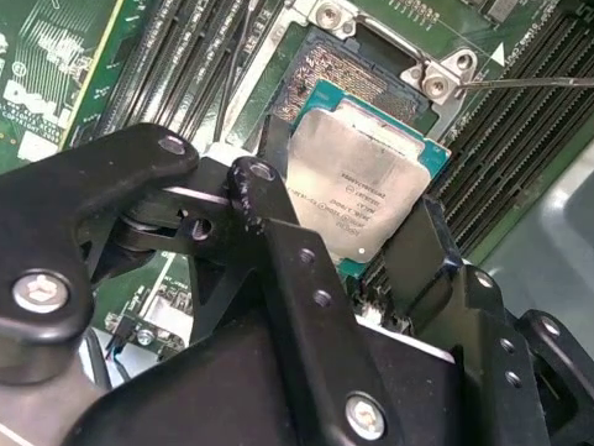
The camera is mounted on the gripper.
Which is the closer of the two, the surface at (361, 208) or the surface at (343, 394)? The surface at (343, 394)
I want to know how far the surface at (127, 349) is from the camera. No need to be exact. Roughly 252 mm
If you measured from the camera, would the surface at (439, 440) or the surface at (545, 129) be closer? The surface at (439, 440)
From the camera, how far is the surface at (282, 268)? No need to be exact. Roughly 83 mm
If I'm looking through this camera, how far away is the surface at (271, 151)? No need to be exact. Roughly 132 mm
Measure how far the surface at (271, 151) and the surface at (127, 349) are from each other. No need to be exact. Roughly 166 mm
